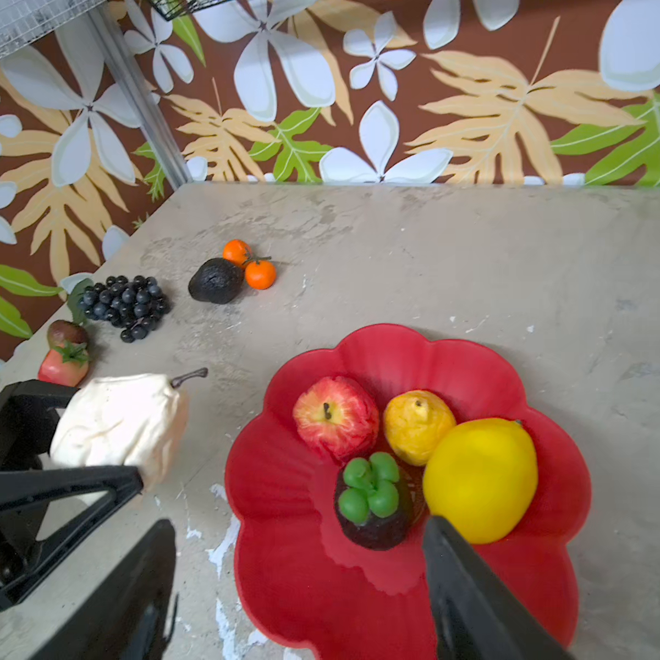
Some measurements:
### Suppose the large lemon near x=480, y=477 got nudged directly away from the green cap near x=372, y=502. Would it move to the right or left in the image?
Right.

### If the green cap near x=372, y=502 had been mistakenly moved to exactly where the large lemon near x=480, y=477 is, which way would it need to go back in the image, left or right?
Left.

